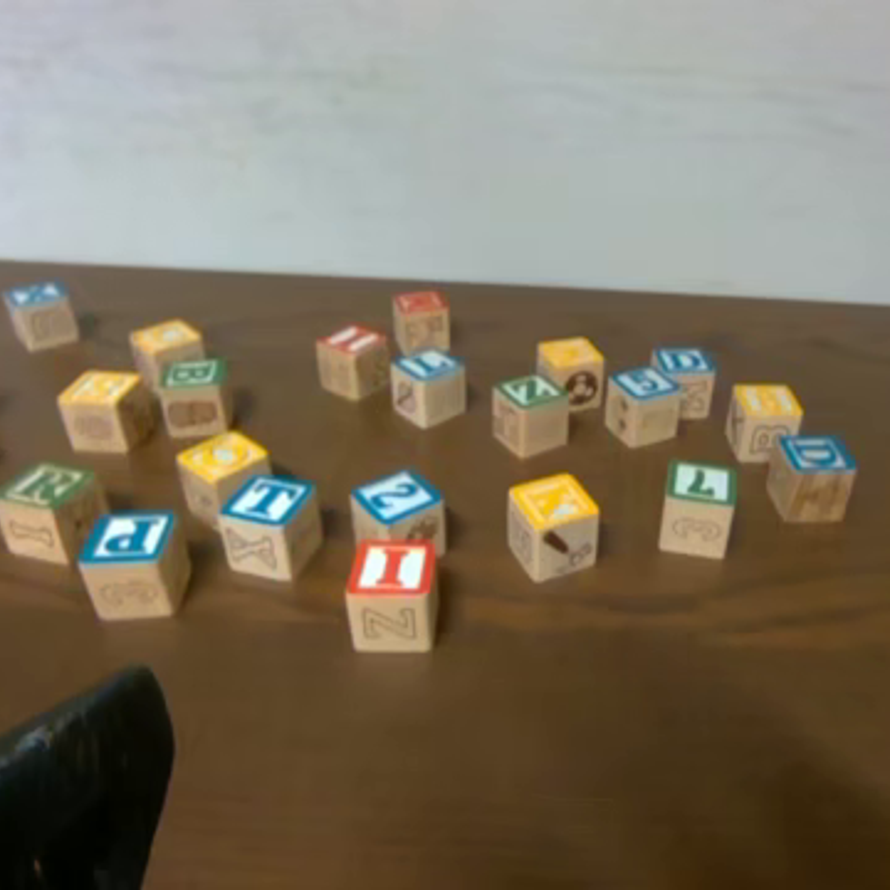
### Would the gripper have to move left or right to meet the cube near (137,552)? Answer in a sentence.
Aligning the TCP with the cube near (137,552) requires a shift to the left.

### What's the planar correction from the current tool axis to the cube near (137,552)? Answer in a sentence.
The in-plane displacement from the gripper axis to the cube near (137,552) amounts to 16.1 centimeters left and 9.1 centimeters down.

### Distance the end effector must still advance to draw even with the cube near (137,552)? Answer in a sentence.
The fingertips would draw even with the cube near (137,552) after a forward move of 18.3 centimeters.

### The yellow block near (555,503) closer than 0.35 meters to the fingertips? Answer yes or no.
Yes.

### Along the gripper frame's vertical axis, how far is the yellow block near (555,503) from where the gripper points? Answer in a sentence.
In the end effector's frame, the vertical correction needed to align with the yellow block near (555,503) is 9.1 centimeters down.

